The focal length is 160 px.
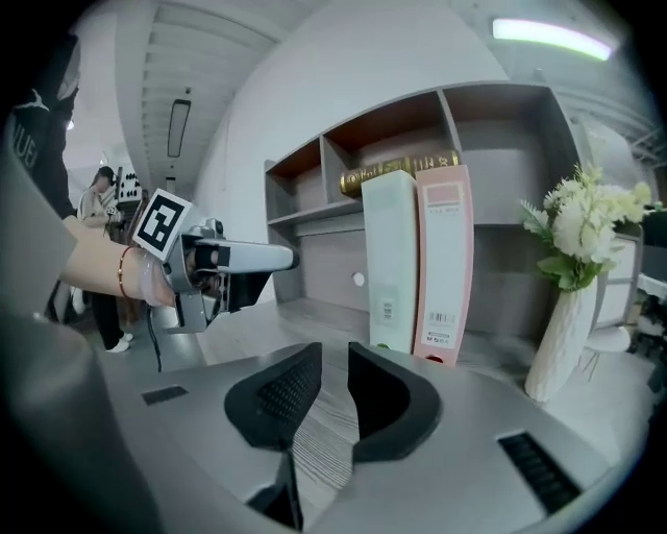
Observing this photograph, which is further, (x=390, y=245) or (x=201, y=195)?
(x=201, y=195)

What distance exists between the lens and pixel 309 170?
568 mm

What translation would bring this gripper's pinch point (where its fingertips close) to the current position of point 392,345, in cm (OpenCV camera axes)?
(8.6, 5.4, 8.8)

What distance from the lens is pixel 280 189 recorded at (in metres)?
0.603

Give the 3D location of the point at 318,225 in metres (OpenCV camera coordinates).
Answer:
(-0.060, -0.154, 0.574)

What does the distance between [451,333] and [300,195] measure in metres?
0.666

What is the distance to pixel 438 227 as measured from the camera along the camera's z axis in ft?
0.490

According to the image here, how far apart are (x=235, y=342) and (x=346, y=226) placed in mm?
479

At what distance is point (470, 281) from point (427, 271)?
1.89 inches

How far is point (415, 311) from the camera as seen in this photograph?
0.184 meters

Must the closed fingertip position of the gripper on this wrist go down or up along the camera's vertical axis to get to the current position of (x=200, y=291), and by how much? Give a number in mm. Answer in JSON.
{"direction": "up", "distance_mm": 27}

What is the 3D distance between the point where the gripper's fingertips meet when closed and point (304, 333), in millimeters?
348

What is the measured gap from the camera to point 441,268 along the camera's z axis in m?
0.154

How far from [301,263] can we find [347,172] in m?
0.467

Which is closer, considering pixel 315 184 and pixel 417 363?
pixel 417 363

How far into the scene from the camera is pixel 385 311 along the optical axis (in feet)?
0.646

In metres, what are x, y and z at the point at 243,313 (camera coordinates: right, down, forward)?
(-0.356, 0.181, 0.554)

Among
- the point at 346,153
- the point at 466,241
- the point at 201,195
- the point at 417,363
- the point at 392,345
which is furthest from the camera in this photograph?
the point at 201,195

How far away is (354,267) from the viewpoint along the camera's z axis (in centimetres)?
52.4

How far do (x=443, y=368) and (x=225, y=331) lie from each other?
0.559 metres

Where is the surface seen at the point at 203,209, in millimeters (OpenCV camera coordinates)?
(-2057, -914, 1980)

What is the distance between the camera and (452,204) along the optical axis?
0.444 ft

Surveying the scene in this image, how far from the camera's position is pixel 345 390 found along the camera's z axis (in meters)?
0.227

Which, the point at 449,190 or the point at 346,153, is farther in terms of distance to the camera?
the point at 346,153

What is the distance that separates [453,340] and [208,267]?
283 millimetres

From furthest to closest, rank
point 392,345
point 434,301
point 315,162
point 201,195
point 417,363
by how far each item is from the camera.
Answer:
1. point 201,195
2. point 315,162
3. point 392,345
4. point 434,301
5. point 417,363

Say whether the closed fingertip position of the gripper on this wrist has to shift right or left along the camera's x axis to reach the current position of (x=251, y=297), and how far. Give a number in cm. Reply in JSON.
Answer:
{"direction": "left", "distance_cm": 11.2}
